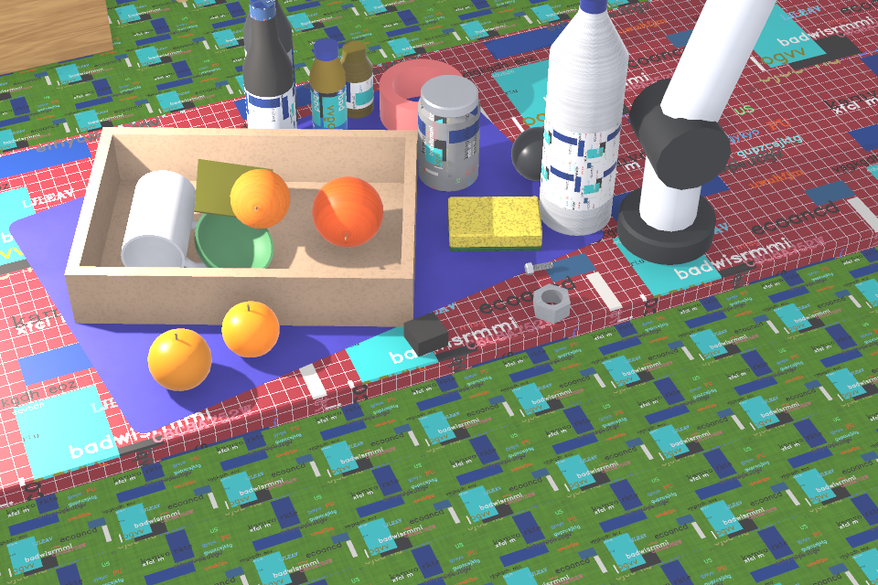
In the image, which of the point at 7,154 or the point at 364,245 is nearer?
the point at 364,245

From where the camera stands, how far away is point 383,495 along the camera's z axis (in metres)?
2.368

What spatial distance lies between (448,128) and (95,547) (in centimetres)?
89.2

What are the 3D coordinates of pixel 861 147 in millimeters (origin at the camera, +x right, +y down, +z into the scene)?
(540, -185, 1989)

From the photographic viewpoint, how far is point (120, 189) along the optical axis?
6.278 feet

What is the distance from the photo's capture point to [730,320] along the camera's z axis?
264.4cm

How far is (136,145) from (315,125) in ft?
0.748

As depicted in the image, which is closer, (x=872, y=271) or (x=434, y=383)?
(x=434, y=383)

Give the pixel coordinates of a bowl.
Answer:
[231,243]

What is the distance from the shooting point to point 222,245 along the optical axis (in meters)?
1.815

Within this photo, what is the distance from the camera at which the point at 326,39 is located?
1.909 meters

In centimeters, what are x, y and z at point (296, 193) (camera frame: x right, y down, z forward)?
(-17.4, -12.2, 191.1)

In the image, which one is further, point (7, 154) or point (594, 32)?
point (7, 154)

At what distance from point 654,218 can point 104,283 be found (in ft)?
2.069

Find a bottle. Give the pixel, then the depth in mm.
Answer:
(583, 122), 1746 mm

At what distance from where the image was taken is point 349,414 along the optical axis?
97.85 inches

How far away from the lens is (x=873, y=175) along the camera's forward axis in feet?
6.394

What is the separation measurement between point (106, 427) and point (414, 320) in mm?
353

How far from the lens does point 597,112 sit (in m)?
1.737
